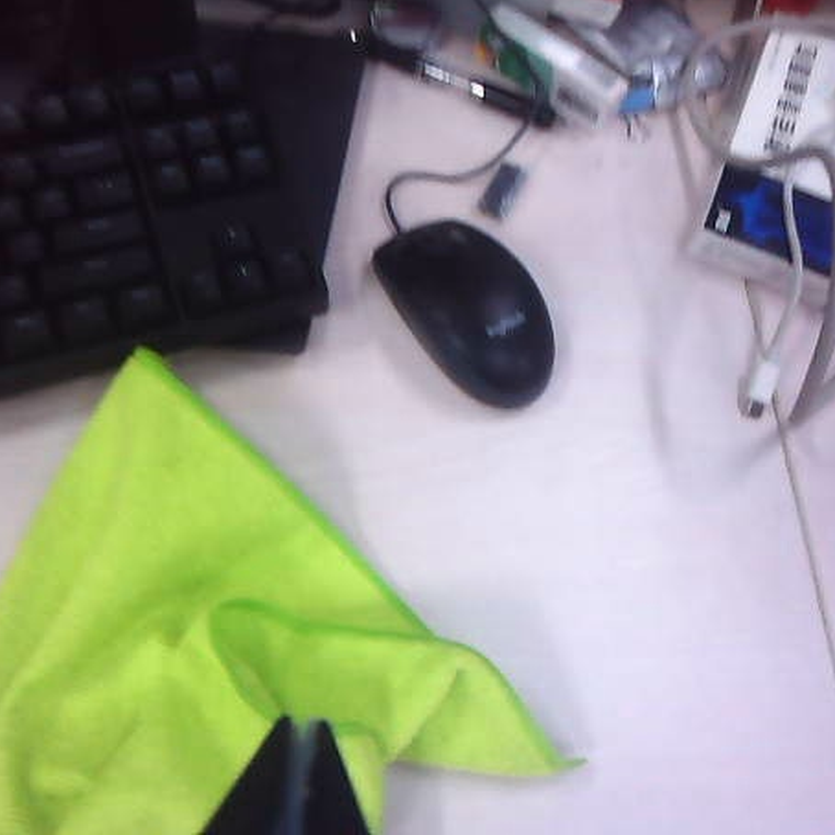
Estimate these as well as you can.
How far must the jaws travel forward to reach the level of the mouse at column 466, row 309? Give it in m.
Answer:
Roughly 0.291 m
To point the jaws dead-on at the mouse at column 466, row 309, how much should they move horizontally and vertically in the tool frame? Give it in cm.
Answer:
Right 4.5 cm; down 7.2 cm
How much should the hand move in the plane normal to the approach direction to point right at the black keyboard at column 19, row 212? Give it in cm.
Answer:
Left 15.3 cm; down 2.8 cm
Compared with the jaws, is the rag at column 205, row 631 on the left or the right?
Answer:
Left
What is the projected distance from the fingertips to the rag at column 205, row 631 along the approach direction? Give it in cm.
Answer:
Roughly 16.0 cm
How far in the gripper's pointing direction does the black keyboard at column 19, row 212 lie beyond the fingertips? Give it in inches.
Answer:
Roughly 11.6 in
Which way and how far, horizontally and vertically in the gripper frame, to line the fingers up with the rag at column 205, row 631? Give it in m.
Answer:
Left 0.057 m; down 0.144 m
